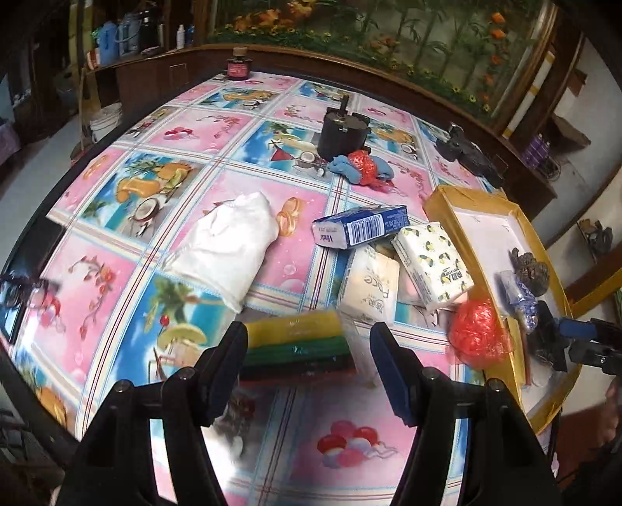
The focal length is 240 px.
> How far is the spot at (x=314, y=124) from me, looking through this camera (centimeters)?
34.9 centimeters, roughly.
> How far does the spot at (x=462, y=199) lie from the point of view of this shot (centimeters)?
I'd estimate 27.9 centimeters.
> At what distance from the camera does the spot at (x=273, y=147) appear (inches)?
Roughly 11.5 inches from the viewpoint.
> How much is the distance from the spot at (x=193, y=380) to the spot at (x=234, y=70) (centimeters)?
Close to 62.0 centimeters.
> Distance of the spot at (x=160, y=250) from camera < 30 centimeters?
yes
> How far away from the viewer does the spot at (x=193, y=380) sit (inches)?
About 2.6 inches from the camera.
